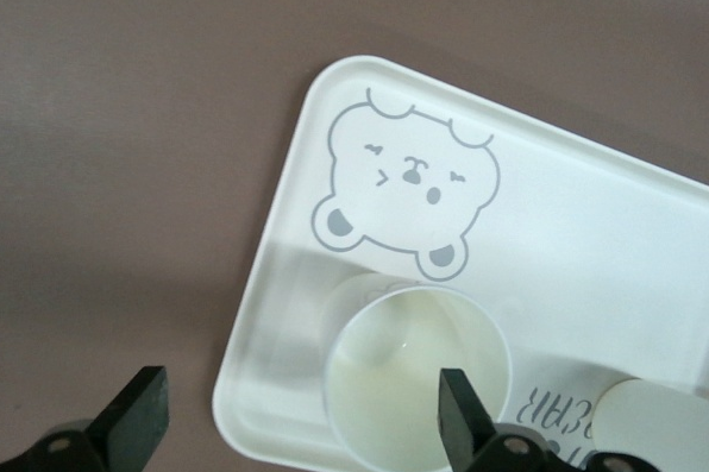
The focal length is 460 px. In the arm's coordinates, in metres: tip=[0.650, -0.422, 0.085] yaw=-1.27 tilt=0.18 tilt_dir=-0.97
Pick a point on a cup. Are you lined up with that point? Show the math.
Cup: at (395, 329)
Where the gripper would land: (286, 330)
Offset right in the image: about 0.060 m
Offset up in the image: about -0.003 m
Image right, in the arm's axes = (cos(yaw), sin(yaw)) = (cos(-1.27), sin(-1.27)) = (0.296, -0.955)
Image up, in the arm's axes = (-sin(yaw), cos(yaw)) = (0.955, 0.296)
Move = offset right * image right + offset up * image up = 0.060 * (0.296, -0.955) + (-0.003) * (0.955, 0.296) = (0.015, -0.058) m
Goal = tip + move = (0.650, -0.422) + (0.015, -0.058) = (0.665, -0.480) m
Distance to move = sqrt(0.015^2 + (-0.058)^2) = 0.060 m
Lined up (within 0.02 m)? 0.060 >= 0.02, so no
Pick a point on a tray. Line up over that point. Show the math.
Tray: at (575, 240)
Where the gripper would land: (286, 330)
Offset right in the image: about 0.172 m
Offset up in the image: about 0.042 m
Image right, in the arm's axes = (cos(yaw), sin(yaw)) = (cos(-1.27), sin(-1.27)) = (0.296, -0.955)
Image up, in the arm's axes = (-sin(yaw), cos(yaw)) = (0.955, 0.296)
Move = offset right * image right + offset up * image up = 0.172 * (0.296, -0.955) + 0.042 * (0.955, 0.296) = (0.091, -0.152) m
Goal = tip + move = (0.650, -0.422) + (0.091, -0.152) = (0.741, -0.574) m
Distance to move = sqrt(0.091^2 + (-0.152)^2) = 0.177 m
Already lined up (within 0.02 m)? 0.177 >= 0.02, so no
